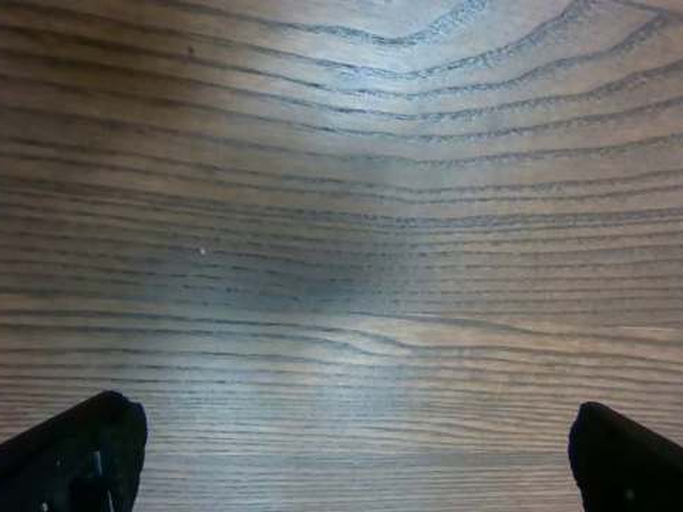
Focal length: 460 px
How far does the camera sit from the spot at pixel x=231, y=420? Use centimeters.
18.9 cm
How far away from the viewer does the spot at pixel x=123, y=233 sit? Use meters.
0.153 m
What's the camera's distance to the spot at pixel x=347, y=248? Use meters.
0.167 m
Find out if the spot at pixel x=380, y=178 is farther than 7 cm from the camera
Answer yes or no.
yes
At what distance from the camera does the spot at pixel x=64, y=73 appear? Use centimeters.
13.3 cm
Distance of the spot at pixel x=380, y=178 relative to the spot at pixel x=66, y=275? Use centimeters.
11.0 cm
